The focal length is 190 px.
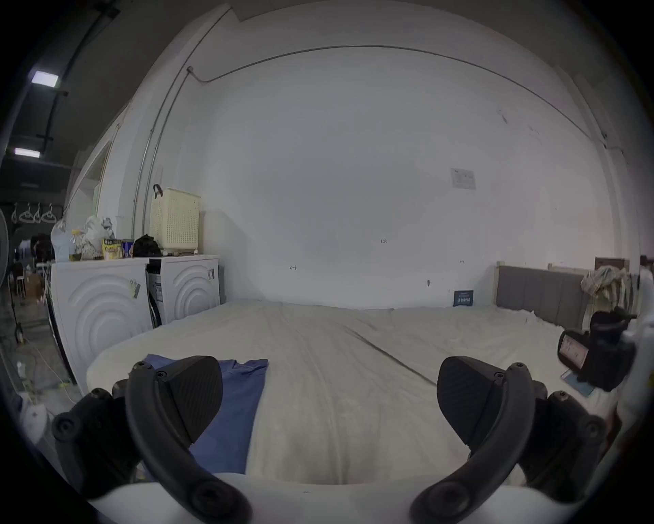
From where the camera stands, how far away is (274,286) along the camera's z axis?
143.3cm

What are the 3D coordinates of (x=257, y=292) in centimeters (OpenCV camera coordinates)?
(-55.3, 23.9, 145.8)

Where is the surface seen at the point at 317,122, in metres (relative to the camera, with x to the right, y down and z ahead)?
(-0.083, -1.154, 1.331)

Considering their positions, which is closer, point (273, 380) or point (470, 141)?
point (273, 380)

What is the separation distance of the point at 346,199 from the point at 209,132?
1.652m

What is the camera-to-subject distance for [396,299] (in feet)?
4.244

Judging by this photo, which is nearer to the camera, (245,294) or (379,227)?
(379,227)

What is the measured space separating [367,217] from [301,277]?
2.075ft

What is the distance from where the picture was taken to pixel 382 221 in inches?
51.01

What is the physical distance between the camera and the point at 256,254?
4.755 feet

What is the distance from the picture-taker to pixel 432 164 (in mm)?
1212

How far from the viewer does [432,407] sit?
0.348m

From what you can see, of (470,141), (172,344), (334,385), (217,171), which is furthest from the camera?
(217,171)

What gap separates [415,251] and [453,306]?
520mm

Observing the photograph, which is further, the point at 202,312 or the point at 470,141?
the point at 470,141

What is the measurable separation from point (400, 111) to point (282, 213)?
130.2 centimetres

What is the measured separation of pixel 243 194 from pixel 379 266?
1.223 meters

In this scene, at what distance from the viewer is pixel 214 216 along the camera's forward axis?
1.505 meters

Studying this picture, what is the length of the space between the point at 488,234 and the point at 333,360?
1461mm

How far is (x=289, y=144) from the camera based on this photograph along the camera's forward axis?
1.375 meters

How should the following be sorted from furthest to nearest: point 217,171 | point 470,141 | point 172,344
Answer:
point 217,171 → point 470,141 → point 172,344

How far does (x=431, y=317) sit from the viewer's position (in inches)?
39.54

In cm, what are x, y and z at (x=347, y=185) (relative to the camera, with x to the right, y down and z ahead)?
(14.3, -55.7, 132.3)
